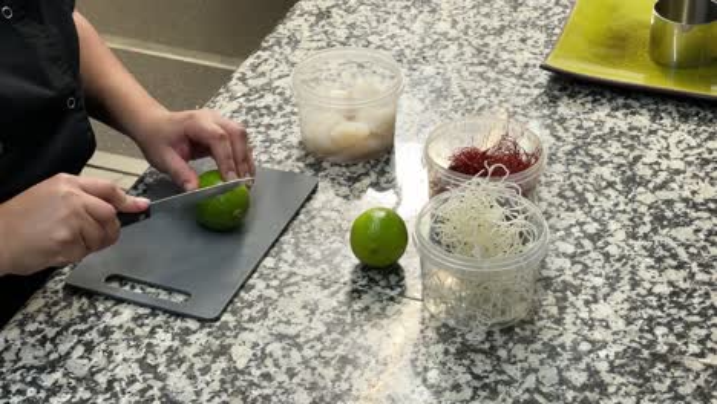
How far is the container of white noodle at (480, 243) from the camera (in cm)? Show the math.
Edge pixels: (480, 177), (480, 328)
Real size ~ 13.2 cm
Apparent size = 328 - 177 = 151 px
Focal length ~ 910 px
Depth = focal length * real size / apparent size = 910 * 13.2 / 151 = 79.5 cm
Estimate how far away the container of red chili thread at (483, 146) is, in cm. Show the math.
Edge pixels: (423, 157), (546, 157)
Real size ~ 12.6 cm
Apparent size = 546 - 423 = 123 px
Depth = focal length * real size / apparent size = 910 * 12.6 / 123 = 93.2 cm
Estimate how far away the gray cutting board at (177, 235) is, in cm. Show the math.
Edge pixels: (67, 284), (313, 177)
Real size ~ 26.2 cm
Apparent size = sqrt((313 - 67)**2 + (284 - 177)**2) = 268 px
Depth = focal length * real size / apparent size = 910 * 26.2 / 268 = 89.0 cm
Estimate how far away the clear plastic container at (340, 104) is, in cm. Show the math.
Edge pixels: (347, 47), (347, 161)
Real size ~ 12.8 cm
Apparent size = 161 - 47 = 114 px
Depth = focal length * real size / apparent size = 910 * 12.8 / 114 = 102.2 cm
